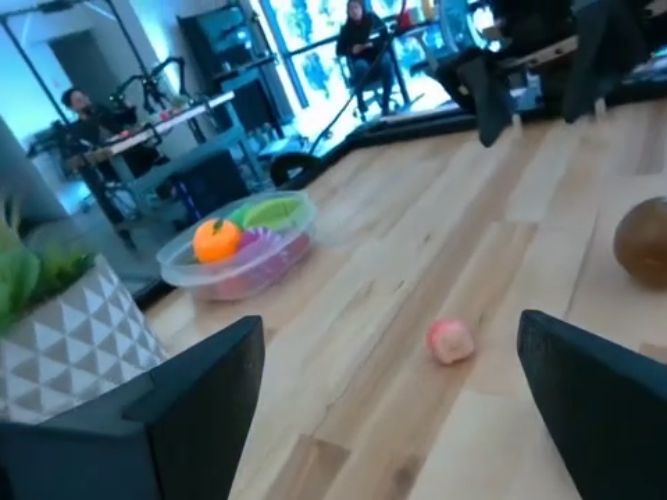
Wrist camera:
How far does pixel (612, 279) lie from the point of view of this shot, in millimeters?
approximately 298 mm
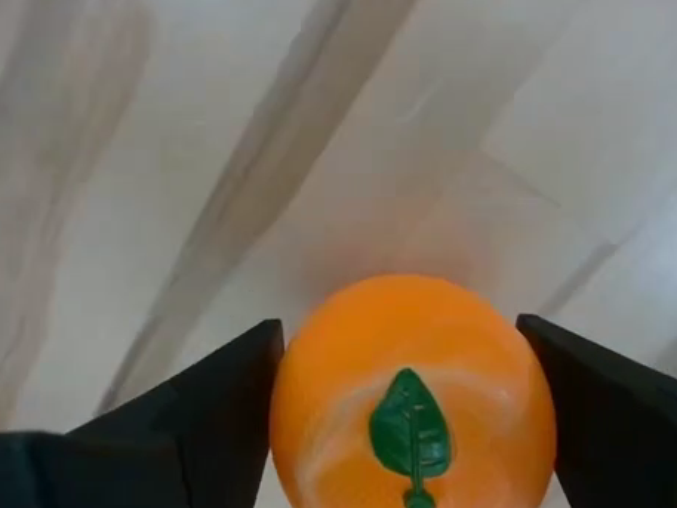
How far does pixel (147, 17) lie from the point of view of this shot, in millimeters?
approximately 95 mm
